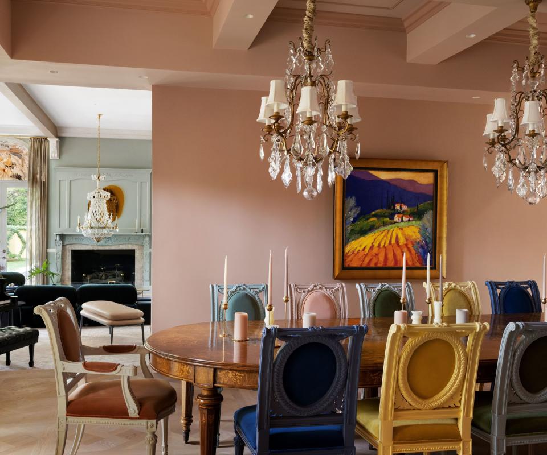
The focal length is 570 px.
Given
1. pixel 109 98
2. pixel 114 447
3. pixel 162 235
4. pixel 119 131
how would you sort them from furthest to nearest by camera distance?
1. pixel 119 131
2. pixel 109 98
3. pixel 162 235
4. pixel 114 447

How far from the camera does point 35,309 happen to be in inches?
111

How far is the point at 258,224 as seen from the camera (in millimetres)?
5504

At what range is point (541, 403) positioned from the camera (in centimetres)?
271

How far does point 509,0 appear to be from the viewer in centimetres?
384

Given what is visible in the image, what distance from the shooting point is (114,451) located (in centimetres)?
351

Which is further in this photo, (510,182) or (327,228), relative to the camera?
(327,228)

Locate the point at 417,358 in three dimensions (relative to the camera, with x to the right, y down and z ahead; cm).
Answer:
(63, 57, 250)

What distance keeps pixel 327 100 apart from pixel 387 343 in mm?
1568

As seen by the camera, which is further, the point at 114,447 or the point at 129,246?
the point at 129,246

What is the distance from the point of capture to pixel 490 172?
599 centimetres

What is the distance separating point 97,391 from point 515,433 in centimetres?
208

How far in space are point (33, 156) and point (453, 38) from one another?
8.38 meters

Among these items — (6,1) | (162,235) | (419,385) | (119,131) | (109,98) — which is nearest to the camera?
(419,385)

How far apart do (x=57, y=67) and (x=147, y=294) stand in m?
6.79

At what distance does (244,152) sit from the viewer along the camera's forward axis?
5.46 m

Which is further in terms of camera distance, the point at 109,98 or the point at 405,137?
the point at 109,98

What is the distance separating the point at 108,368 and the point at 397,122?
4028 mm

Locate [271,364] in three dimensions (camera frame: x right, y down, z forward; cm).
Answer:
(-1, 57, 237)

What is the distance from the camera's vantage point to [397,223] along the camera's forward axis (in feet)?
18.8

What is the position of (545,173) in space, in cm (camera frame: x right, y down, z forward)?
(188, -38, 396)

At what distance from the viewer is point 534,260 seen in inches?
240

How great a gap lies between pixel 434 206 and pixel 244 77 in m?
2.32
